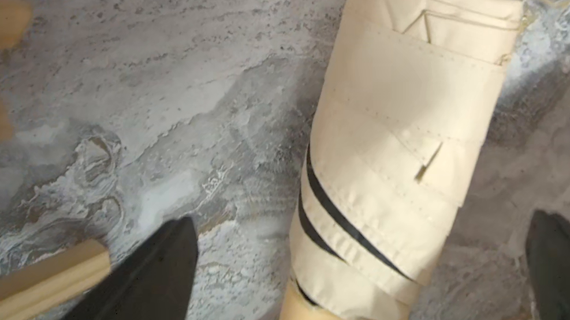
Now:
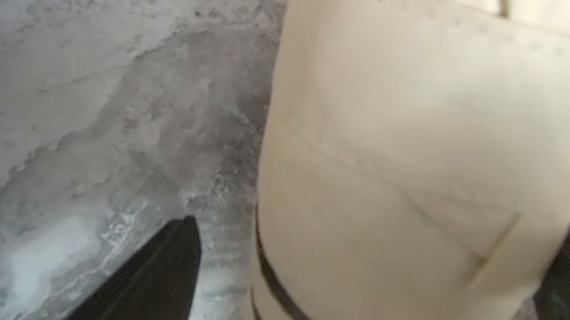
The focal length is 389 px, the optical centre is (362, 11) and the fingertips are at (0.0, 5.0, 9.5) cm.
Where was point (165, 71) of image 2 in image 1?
[259, 80]
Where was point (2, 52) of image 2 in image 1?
[173, 62]
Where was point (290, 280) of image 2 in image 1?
[326, 186]
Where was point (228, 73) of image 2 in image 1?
[293, 83]
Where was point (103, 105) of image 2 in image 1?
[220, 97]
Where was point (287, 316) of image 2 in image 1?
[323, 209]
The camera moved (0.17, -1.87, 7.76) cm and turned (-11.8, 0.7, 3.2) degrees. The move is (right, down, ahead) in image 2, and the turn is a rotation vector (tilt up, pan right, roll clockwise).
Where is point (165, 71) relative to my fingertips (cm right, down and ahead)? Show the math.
Same point in image 1: (259, 80)
Lens distortion: small
Corrected for the turn = (259, 80) rotated by (11.8, -0.7, -3.2) degrees = (257, 5)
Shift in x = 257 − 165 = 92 px
Pixels from centre = 257 − 362 = -105 px
Depth = (focal length × move right − pixels from centre × move ahead) ÷ shift = (389 × 0.17 − (-105) × 7.76) ÷ 92 = (66.13 − (-814.8)) ÷ 92 = 880.93 ÷ 92 = 9.6 cm
Right of the camera = (x − centre x) × depth ÷ focal length = (165 − 362) × 9.6 ÷ 389 = -4.9 cm
Down from the camera = (y − centre y) × depth ÷ focal length = (71 − 11) × 9.6 ÷ 389 = 1.5 cm
Offset = (right, down, depth) − fingertips = (-4.9, 1.5, 9.6) − (0.0, 5.0, 9.5) = (-4.9, -3.5, 0.1) cm
Between the fingers? no
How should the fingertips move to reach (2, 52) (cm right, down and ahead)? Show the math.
Same point in image 1: (173, 62)
Lens distortion: small
Corrected for the turn = (173, 62) rotated by (11.8, -0.7, -3.2) degrees = (170, -8)
Shift in x = 170 − 2 = 168 px
Pixels from centre = 170 − 362 = -192 px
Depth = (focal length × move right − pixels from centre × move ahead) ÷ shift = (389 × 0.17 − (-192) × 7.76) ÷ 168 = (66.13 − (-1489.92)) ÷ 168 = 1556.05 ÷ 168 = 9.3 cm
Right of the camera = (x − centre x) × depth ÷ focal length = (2 − 362) × 9.3 ÷ 389 = -8.6 cm
Down from the camera = (y − centre y) × depth ÷ focal length = (52 − 11) × 9.3 ÷ 389 = 1.0 cm
Offset = (right, down, depth) − fingertips = (-8.6, 1.0, 9.3) − (0.0, 5.0, 9.5) = (-8.6, -4.0, -0.2) cm
Between the fingers? no
